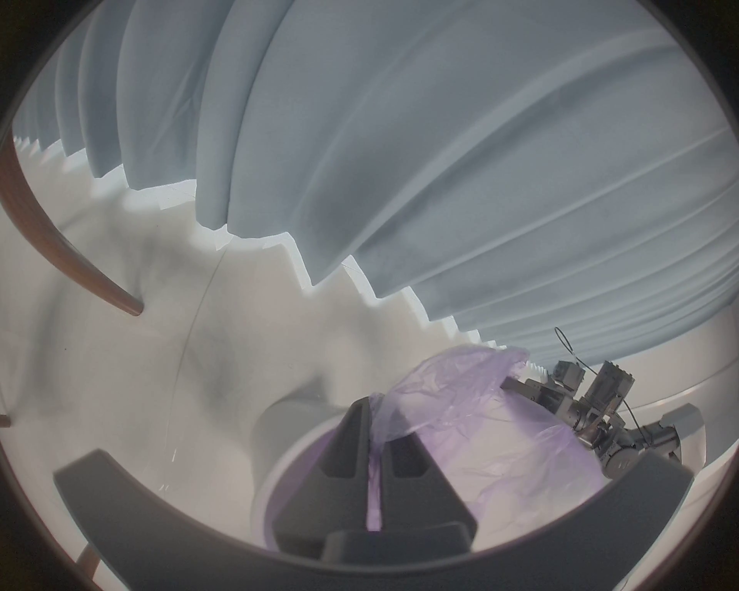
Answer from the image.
**At what distance from the camera does the surface at [342, 387] appear? Report lengths in centimeters. Round it. Answer in JSON.**
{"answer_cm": 41}

**If you measured straight from the surface at [375, 242] to the surface at [331, 137] with a ruler, what would you get? Report lengths in centimeters. Round it. Answer in JSON.**
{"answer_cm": 24}

**Let me check the distance from the surface at [342, 387] to the surface at [224, 330]. Report lengths in centimeters. Round it. Answer in JSON.**
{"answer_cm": 26}

